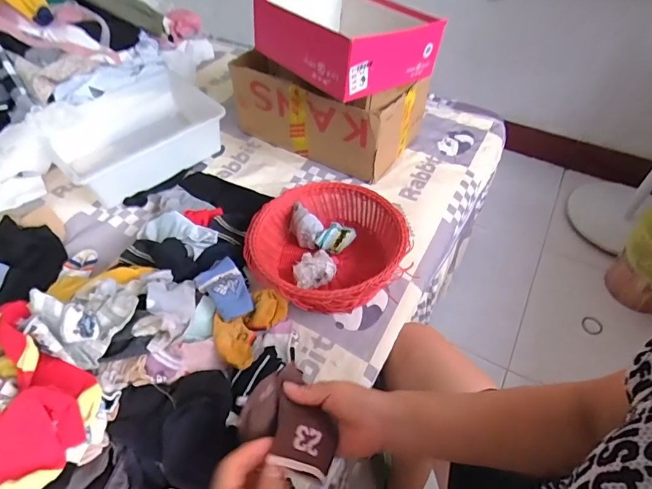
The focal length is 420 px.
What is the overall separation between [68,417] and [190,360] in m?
0.161

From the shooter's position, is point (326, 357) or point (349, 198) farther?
point (349, 198)

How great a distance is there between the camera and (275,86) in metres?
0.922

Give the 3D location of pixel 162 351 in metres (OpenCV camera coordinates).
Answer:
(-0.217, 0.141, 0.550)

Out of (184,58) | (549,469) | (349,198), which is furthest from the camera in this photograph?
(184,58)

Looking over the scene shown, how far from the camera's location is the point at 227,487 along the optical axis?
37.0 cm

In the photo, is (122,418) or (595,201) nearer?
(122,418)

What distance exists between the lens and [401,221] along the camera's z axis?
2.469ft

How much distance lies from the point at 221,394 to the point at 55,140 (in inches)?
28.68

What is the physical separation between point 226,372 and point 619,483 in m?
0.478

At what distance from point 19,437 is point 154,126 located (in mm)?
789

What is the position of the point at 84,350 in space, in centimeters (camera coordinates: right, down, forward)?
(-30.6, 13.5, 52.7)

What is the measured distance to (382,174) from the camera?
1.013 meters

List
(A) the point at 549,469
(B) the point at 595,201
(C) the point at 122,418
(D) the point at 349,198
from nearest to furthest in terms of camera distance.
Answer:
(A) the point at 549,469, (C) the point at 122,418, (D) the point at 349,198, (B) the point at 595,201

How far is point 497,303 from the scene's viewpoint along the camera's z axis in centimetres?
158.3

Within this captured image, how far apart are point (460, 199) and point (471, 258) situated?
739mm

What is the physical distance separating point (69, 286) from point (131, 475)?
1.034 ft

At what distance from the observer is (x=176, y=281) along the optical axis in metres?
0.687

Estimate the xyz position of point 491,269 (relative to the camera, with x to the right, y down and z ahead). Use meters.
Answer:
(0.644, 0.097, 1.620)

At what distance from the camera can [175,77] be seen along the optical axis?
3.337 feet

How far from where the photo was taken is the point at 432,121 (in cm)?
114.3

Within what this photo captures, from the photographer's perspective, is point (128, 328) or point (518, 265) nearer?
point (128, 328)

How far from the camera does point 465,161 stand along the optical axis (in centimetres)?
102.0
